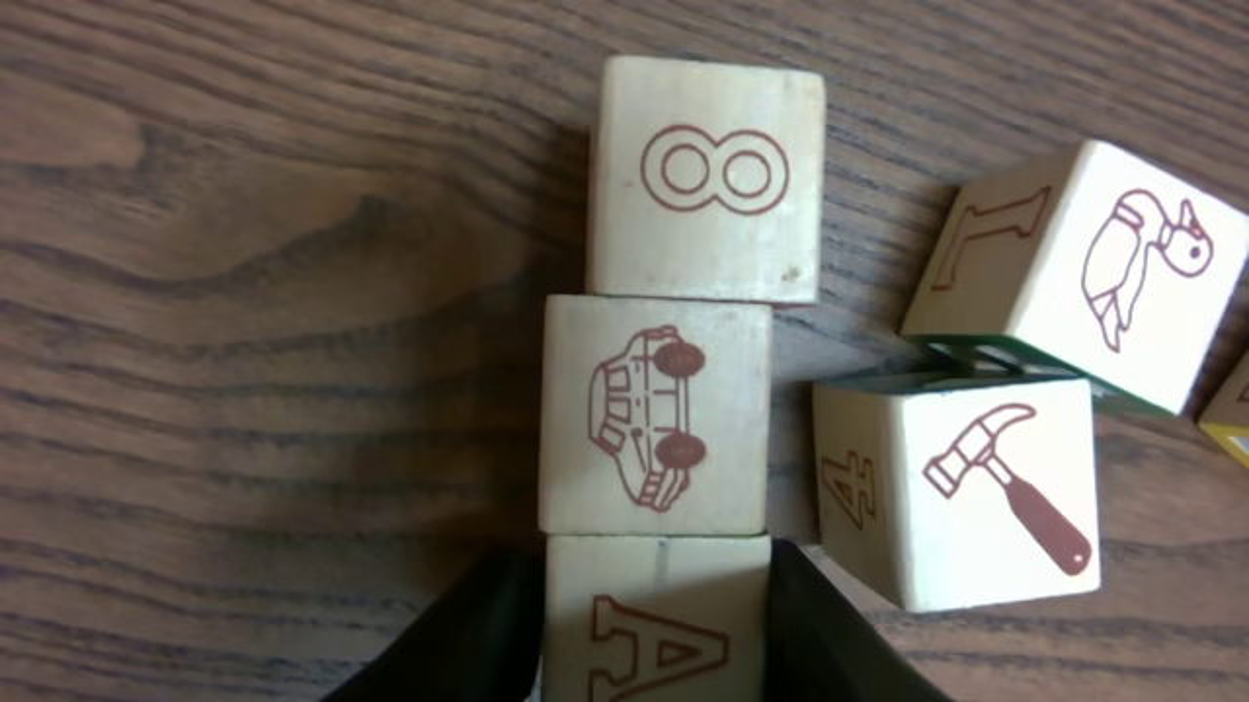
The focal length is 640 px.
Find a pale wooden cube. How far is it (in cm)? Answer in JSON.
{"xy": [709, 135], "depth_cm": 8.2}
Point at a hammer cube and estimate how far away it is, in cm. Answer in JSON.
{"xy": [957, 480], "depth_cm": 8.8}
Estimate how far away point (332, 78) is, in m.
0.108
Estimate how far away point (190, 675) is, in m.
0.107
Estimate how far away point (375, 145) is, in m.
0.109
